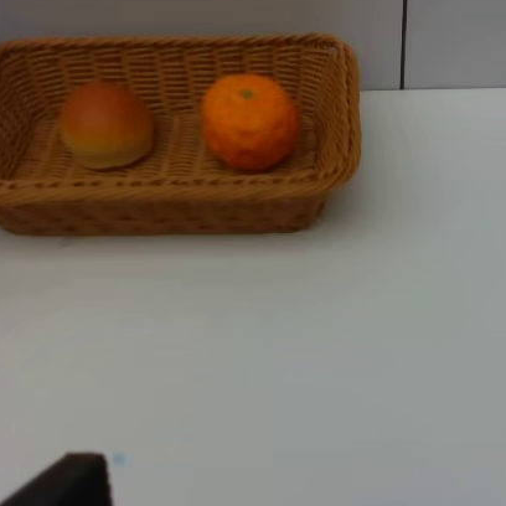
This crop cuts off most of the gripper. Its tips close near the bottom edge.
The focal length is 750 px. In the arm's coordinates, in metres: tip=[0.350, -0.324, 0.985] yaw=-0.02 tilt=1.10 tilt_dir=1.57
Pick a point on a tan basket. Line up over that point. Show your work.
Tan basket: pixel (341, 129)
Spot straight below the gripper: below the picture
Gap right in the picture: about -0.016 m
Gap up in the picture: about 0.375 m
Picture right, in the arm's axes = (cos(yaw), sin(yaw)) = (cos(-0.02), sin(-0.02)) = (1.000, -0.020)
Picture up, in the arm's axes = (-sin(yaw), cos(yaw)) = (0.020, 1.000)
Move = gap right * picture right + gap up * picture up = -0.016 * (1.000, -0.020) + 0.375 * (0.020, 1.000) = (-0.009, 0.375) m
Target = tip + move = (0.350, -0.324) + (-0.009, 0.375) = (0.341, 0.051) m
Length of the move = sqrt((-0.009)^2 + 0.375^2) = 0.375 m
Lined up before moving (within 0.02 m)? 0.375 >= 0.02, so no
